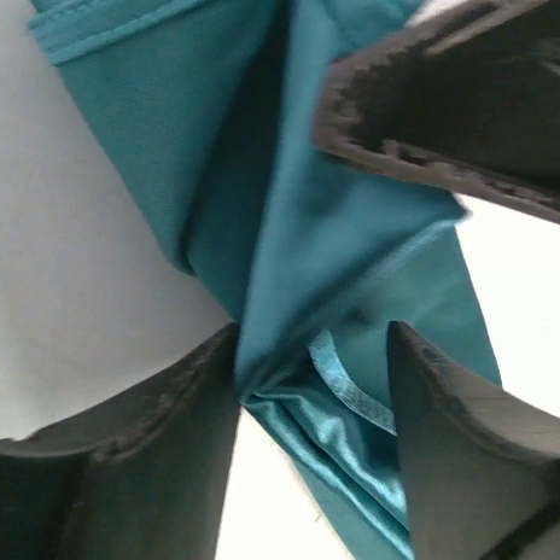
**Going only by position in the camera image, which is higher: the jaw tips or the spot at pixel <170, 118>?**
the spot at pixel <170, 118>

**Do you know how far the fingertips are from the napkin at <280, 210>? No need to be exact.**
2 in

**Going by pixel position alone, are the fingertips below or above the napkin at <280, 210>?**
below

